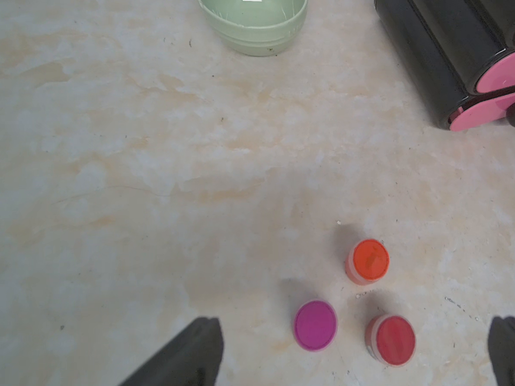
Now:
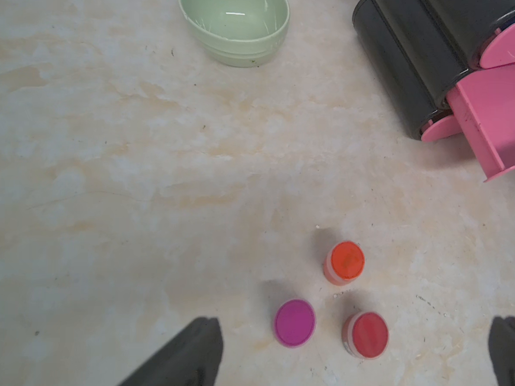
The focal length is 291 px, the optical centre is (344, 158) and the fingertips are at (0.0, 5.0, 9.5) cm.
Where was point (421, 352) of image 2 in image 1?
[450, 359]
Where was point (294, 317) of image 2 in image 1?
[315, 319]
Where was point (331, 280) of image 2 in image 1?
[353, 279]
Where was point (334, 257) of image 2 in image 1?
[356, 255]
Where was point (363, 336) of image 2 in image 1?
[388, 340]
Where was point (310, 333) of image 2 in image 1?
[331, 336]
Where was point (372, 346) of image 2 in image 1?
[397, 351]
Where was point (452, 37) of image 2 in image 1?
[486, 13]
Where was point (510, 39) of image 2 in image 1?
out of view
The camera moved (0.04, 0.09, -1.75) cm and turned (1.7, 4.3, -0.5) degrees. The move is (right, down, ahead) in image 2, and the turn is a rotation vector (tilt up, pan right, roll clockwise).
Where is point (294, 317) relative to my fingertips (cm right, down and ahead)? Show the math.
Same point in image 1: (315, 319)
Lens distortion: small
Without the rotation = (315, 319) rotated by (-1.7, -4.3, 0.5) degrees = (291, 332)
Disparity in y = 332 − 317 = 15 px
Pixels from centre = 332 − 158 = 174 px
Depth = (focal length × move down − pixels from centre × move ahead) / disparity = (291 × 0.09 − 174 × (-1.75)) / 15 = (26.19 − (-304.5)) / 15 = 330.69 / 15 = 22.0 cm
Right of the camera ≈ -3.8 cm
Down from the camera ≈ 11.3 cm
From the fingertips = (right, down, depth) − fingertips = (-3.8, 11.3, 22.0) − (0.0, 5.0, 9.5) = (-3.8, 6.3, 12.5) cm
Would closing now pinch that exact spot? no
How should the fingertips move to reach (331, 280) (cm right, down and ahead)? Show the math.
Same point in image 1: (353, 279)
Lens distortion: small
Without the rotation = (353, 279) rotated by (-1.7, -4.3, 0.5) degrees = (330, 289)
Disparity in y = 289 − 280 = 9 px, too small to triangulate
Estimated depth ≈ 26.3 cm
Right of the camera ≈ -1.3 cm
Down from the camera ≈ 10.3 cm
From the fingertips = (right, down, depth) − fingertips = (-1.3, 10.3, 26.3) − (0.0, 5.0, 9.5) = (-1.3, 5.3, 16.8) cm
Would closing now pinch that exact spot? no
